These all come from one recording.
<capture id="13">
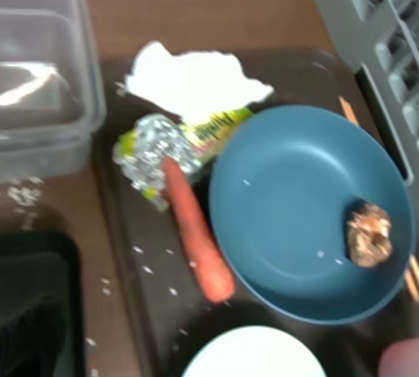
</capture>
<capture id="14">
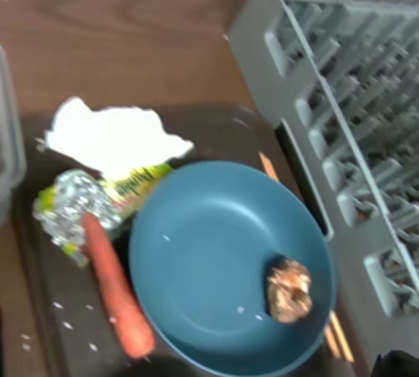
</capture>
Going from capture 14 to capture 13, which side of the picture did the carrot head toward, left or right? right
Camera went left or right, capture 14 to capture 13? left
